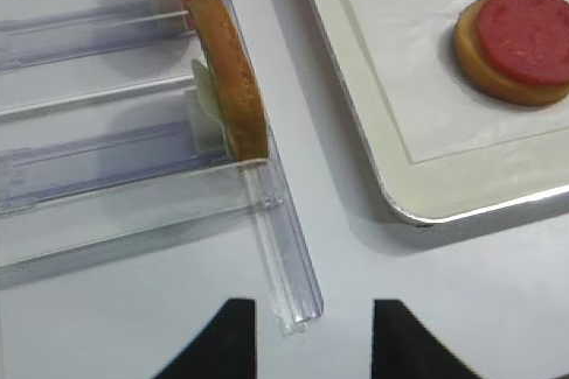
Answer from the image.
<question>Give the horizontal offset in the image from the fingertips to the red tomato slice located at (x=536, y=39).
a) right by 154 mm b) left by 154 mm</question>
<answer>a)</answer>
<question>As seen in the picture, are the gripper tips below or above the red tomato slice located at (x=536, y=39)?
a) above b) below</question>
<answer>b)</answer>
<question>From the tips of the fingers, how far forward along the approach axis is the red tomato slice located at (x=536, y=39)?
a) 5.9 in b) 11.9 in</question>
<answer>b)</answer>
